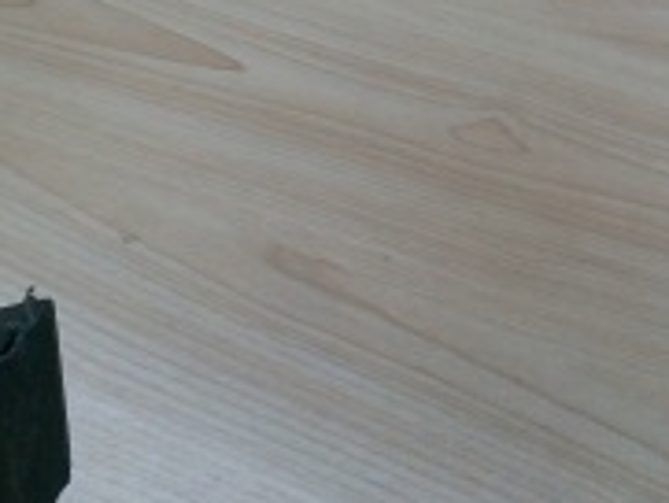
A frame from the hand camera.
Would you say the point at (338, 49) is behind the point at (79, 227), depth-wise, from the camera's view? Yes or no?
Answer:
yes
Which is closer to the camera if you compare the point at (83, 482) and the point at (72, 160)? Reply in plain English.
Answer:
The point at (83, 482) is in front.
Camera distance of the point at (578, 275)? No need to be exact. Reply in plain English.
Answer:
Roughly 20 centimetres from the viewpoint.
How far away does the point at (648, 360) sit from the point where this was shot? No need to be exact. Reply in plain English.
Answer:
Around 19 centimetres.
Work out how far the point at (589, 227) is from the camera's viewpoint. No need to be exact. Reply in plain English.
Answer:
Close to 20 centimetres.
